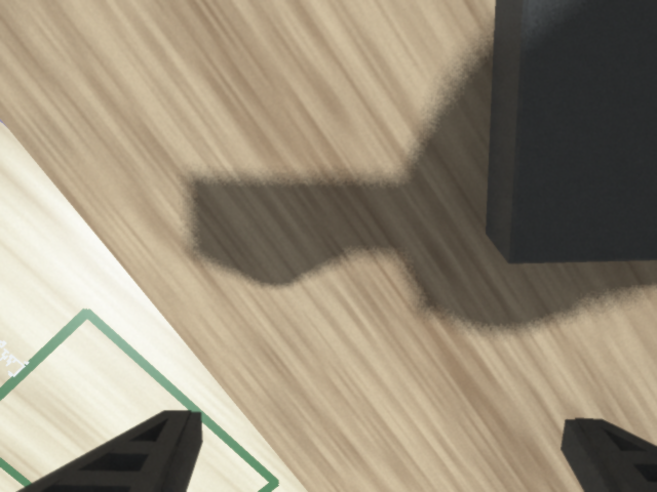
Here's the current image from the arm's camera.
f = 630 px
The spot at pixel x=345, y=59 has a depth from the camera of 14.1 centimetres.
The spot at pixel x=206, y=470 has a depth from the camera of 17.6 centimetres.
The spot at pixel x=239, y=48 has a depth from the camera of 14.1 centimetres.
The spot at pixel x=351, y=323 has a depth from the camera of 16.0 centimetres.
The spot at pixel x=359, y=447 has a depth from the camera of 17.1 centimetres.
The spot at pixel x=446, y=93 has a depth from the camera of 14.3 centimetres.
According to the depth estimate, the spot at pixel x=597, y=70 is 11.7 centimetres from the camera.
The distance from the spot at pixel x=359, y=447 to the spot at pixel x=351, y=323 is 3.7 centimetres.
